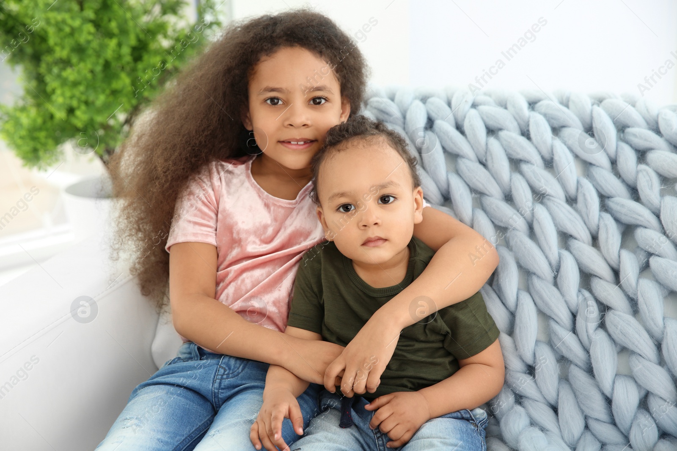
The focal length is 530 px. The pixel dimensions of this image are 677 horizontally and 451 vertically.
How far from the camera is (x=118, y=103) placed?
1.52 meters

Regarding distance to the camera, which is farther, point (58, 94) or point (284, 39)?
point (58, 94)

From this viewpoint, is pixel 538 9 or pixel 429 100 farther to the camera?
pixel 538 9

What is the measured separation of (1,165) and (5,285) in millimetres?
1333

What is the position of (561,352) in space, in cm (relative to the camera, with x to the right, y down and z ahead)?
(34, 19, 80)

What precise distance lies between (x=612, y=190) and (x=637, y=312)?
18 centimetres

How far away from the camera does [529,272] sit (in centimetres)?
84

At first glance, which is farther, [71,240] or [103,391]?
[71,240]

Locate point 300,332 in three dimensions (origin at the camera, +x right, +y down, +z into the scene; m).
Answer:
(-0.06, 0.17, 0.86)

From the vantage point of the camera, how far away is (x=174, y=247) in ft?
3.12

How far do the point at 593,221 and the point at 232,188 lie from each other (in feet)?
2.06

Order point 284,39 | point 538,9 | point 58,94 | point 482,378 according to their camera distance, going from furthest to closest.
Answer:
1. point 58,94
2. point 538,9
3. point 284,39
4. point 482,378

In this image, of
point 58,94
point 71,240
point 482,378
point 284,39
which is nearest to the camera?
point 482,378

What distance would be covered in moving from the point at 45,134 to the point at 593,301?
1.47m

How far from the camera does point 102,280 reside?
0.97 metres

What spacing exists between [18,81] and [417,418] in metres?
1.52

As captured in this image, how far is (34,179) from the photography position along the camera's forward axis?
216 cm

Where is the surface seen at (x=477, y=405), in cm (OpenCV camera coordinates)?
(21, 27, 79)

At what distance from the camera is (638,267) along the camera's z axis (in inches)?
30.0

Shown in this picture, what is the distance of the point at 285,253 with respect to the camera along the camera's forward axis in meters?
0.96

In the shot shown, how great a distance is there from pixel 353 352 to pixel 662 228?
0.48m

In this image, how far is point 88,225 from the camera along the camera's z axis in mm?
1295

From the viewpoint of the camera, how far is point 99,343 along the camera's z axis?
2.96 ft
